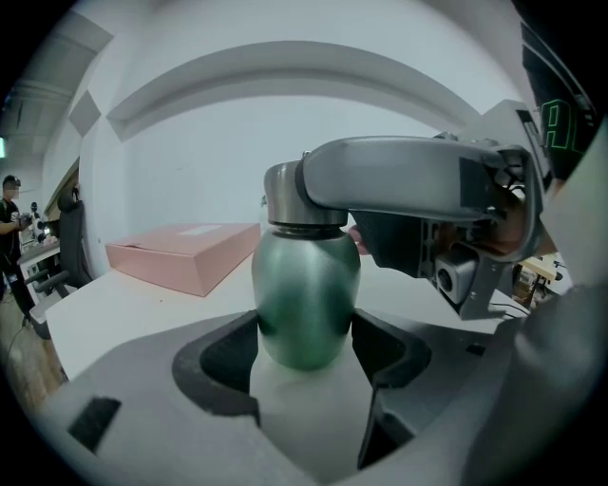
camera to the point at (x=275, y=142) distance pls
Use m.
The range from the camera to the point at (x=275, y=142) is 0.475 metres.

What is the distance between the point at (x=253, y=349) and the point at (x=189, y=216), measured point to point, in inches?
Taking depth into account, the point at (x=253, y=349) and the point at (x=189, y=216) are 27.4 inches apart.

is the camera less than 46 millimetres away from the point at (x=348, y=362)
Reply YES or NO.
NO

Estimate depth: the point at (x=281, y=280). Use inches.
The point at (x=281, y=280) appears at a camera distance of 2.5 inches.

